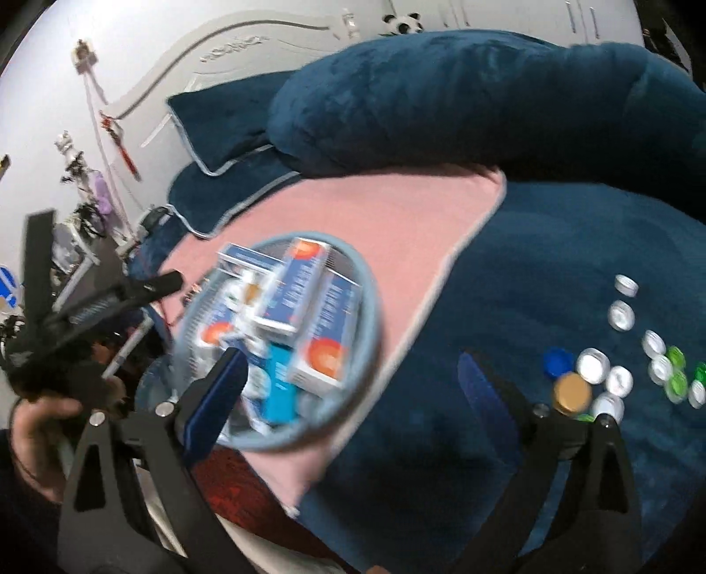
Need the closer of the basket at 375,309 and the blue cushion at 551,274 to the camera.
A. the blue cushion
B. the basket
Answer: B.
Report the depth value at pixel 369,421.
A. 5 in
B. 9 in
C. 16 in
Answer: B.
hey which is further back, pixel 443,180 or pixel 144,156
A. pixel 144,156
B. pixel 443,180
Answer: A.
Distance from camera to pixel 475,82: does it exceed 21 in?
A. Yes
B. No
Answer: B.
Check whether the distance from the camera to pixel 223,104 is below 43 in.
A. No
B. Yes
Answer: B.
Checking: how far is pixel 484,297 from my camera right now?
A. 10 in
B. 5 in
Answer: A.
